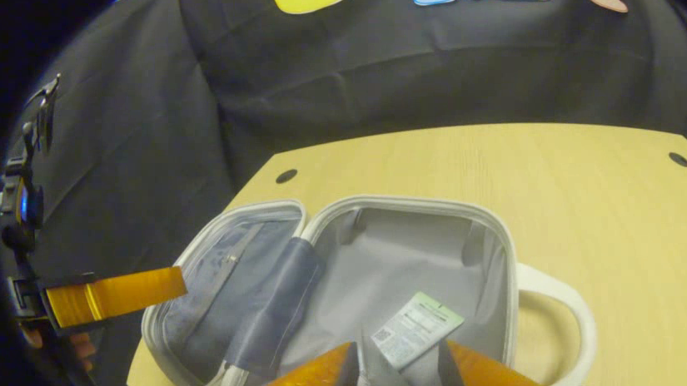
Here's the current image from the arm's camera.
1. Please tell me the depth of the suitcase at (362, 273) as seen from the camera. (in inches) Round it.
~11 in
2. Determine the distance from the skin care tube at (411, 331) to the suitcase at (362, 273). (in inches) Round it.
~4 in
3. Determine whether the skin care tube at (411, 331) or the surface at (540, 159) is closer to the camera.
the skin care tube at (411, 331)
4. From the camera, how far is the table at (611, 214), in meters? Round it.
~0.22 m
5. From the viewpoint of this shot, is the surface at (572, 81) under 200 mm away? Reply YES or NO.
NO
